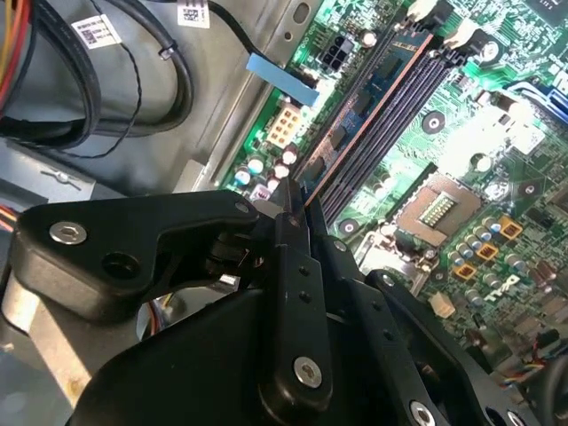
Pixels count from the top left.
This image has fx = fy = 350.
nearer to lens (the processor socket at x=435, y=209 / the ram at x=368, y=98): the ram
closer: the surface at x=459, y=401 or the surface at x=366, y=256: the surface at x=459, y=401
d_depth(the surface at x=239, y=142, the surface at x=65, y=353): 13.3 centimetres
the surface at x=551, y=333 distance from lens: 23.5 centimetres
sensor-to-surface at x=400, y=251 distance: 21.8 centimetres
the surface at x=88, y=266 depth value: 6.4 centimetres
